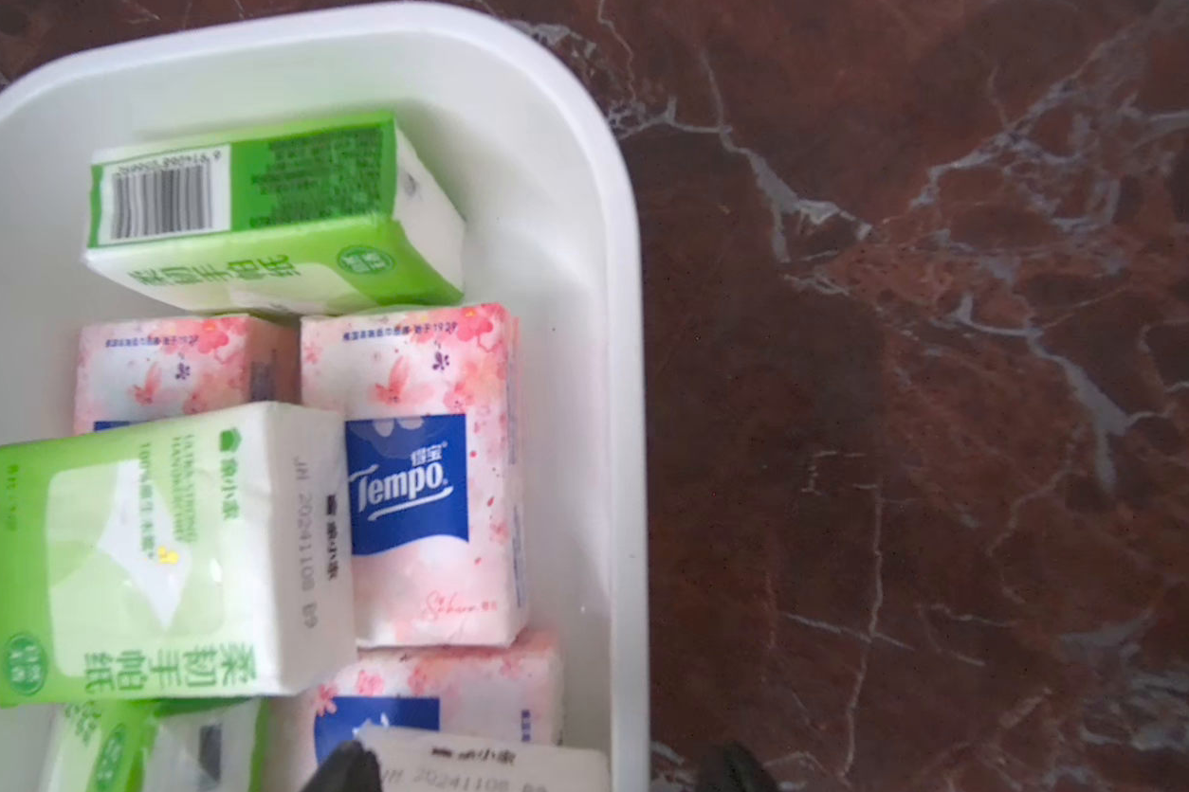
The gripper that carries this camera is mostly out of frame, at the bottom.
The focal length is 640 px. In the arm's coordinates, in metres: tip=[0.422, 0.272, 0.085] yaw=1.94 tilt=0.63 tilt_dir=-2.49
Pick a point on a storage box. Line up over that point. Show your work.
Storage box: at (625, 382)
Going straight down, the gripper lands at: (593, 653)
Offset right in the image ≈ 0.013 m
Offset up in the image ≈ 0.056 m
Image right, in the arm's axes = (cos(yaw), sin(yaw)) = (cos(1.94), sin(1.94)) = (-0.361, 0.933)
Image up, in the arm's axes = (-sin(yaw), cos(yaw)) = (-0.933, -0.361)
Move = offset right * image right + offset up * image up = 0.013 * (-0.361, 0.933) + 0.056 * (-0.933, -0.361) = (-0.057, -0.008) m
New position = tip + move = (0.422, 0.272) + (-0.057, -0.008) = (0.365, 0.264) m
Distance to move = sqrt((-0.057)^2 + (-0.008)^2) = 0.058 m
Lined up before the move (within 0.02 m)? 0.058 >= 0.02, so no
